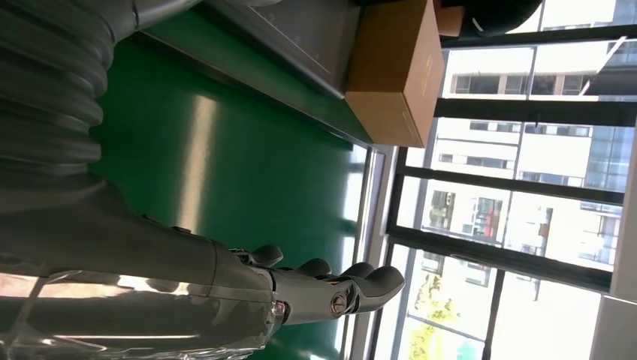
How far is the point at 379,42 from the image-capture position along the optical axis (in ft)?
1.768

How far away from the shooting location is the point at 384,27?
0.536 meters

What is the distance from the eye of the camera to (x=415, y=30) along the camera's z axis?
517mm

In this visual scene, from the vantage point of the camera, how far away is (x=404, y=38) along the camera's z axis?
524 mm

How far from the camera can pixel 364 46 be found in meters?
0.549

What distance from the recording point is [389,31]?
53.3 cm

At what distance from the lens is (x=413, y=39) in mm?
518

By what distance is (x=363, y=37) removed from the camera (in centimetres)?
54.9

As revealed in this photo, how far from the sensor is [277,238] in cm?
57.0
